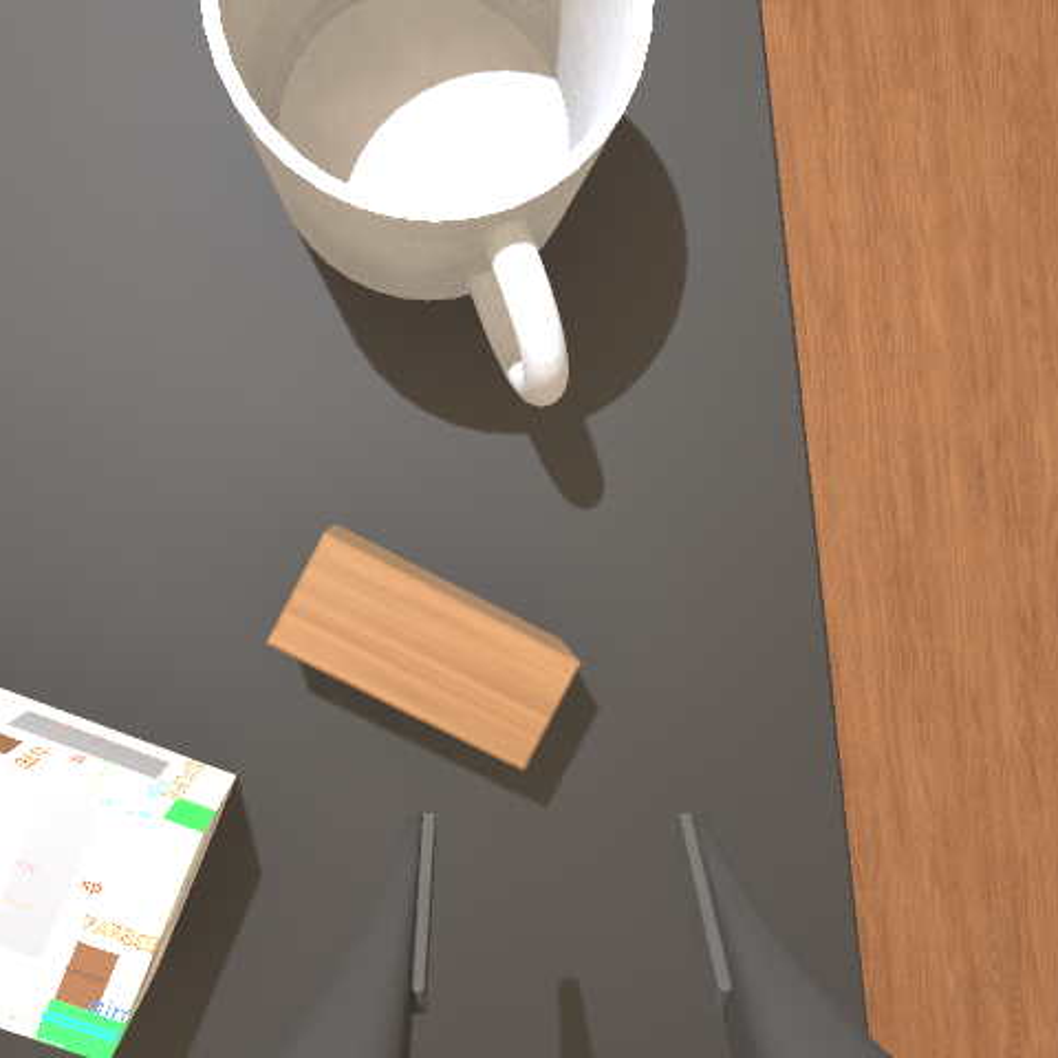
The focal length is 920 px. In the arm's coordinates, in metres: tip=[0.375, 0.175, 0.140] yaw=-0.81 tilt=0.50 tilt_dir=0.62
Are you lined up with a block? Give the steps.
Block: pixel (426, 646)
Where the gripper would land: (494, 669)
Error right in the image ~ -0.016 m
Error up in the image ~ 0.006 m
Image right, in the arm's axes = (cos(yaw), sin(yaw)) = (cos(-0.81), sin(-0.81)) = (0.689, -0.724)
Image up, in the arm's axes = (-sin(yaw), cos(yaw)) = (0.724, 0.689)
Move = error right * image right + error up * image up = -0.016 * (0.689, -0.724) + 0.006 * (0.724, 0.689) = (-0.007, 0.016) m
Goal = tip + move = (0.375, 0.175) + (-0.007, 0.016) = (0.368, 0.191) m
Length of the move = sqrt((-0.007)**2 + 0.016**2) = 0.017 m
Lined up (within 0.02 m)? 0.017 < 0.02, so yes
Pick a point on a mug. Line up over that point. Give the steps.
Mug: pixel (437, 142)
Where the gripper would land: (494, 669)
Error right in the image ~ -0.013 m
Error up in the image ~ 0.137 m
Image right, in the arm's axes = (cos(yaw), sin(yaw)) = (cos(-0.81), sin(-0.81)) = (0.689, -0.724)
Image up, in the arm's axes = (-sin(yaw), cos(yaw)) = (0.724, 0.689)
Move = error right * image right + error up * image up = -0.013 * (0.689, -0.724) + 0.137 * (0.724, 0.689) = (0.090, 0.104) m
Goal = tip + move = (0.375, 0.175) + (0.090, 0.104) = (0.465, 0.279) m
Length of the move = sqrt(0.090**2 + 0.104**2) = 0.138 m
Lined up before moving (within 0.02 m)? 0.138 >= 0.02, so no
